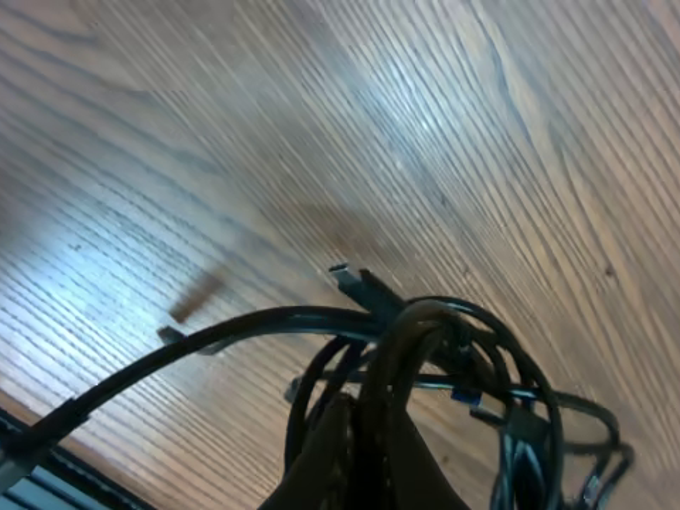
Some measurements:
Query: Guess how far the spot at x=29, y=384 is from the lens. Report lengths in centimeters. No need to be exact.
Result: It's about 29cm away.
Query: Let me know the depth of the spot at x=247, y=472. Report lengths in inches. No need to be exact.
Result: Depth: 13in.
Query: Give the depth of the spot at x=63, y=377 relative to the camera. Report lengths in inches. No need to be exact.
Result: Somewhere near 12in.
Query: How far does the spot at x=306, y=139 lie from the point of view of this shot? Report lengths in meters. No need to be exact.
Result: Maybe 0.25m.
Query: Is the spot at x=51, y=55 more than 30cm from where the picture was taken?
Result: No.
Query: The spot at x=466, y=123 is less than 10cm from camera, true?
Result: No.
